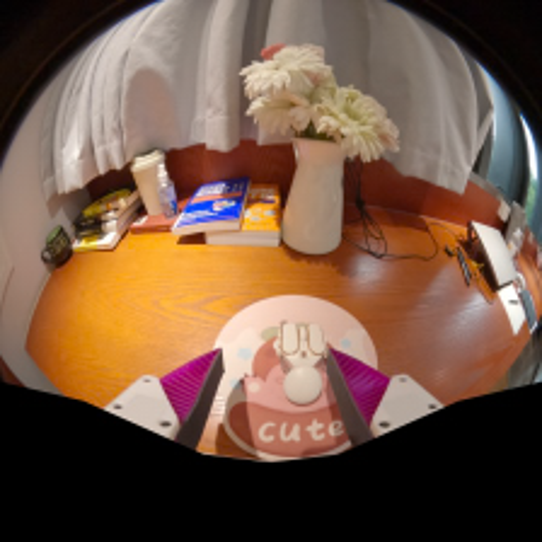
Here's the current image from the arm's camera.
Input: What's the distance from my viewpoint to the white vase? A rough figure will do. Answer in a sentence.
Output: I'd say 0.36 metres.
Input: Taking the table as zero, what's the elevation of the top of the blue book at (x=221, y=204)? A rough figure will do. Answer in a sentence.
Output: It reaches 0.06 metres.
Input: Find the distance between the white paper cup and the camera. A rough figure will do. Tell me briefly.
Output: Depth: 0.36 metres.
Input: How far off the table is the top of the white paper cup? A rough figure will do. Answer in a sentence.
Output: Its top is 0.18 metres up.
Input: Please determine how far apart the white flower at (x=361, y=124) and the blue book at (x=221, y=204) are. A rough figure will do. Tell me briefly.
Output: Just about 0.32 metres.
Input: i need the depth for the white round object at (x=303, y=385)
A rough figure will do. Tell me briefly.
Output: Roughly 0.21 metres from the viewpoint.
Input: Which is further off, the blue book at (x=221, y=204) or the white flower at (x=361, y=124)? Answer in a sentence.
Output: The blue book is more distant.
